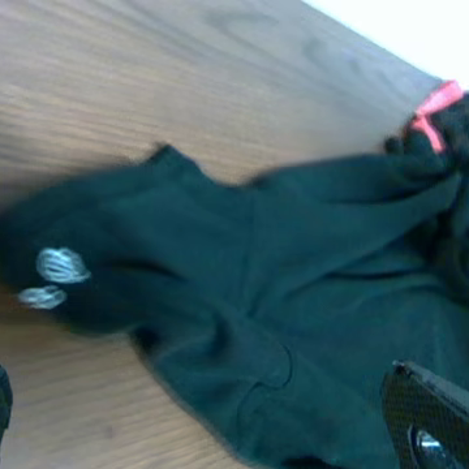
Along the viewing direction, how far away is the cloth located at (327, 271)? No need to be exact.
29 cm

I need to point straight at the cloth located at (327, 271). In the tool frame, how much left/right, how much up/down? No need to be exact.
right by 9 cm, down by 8 cm

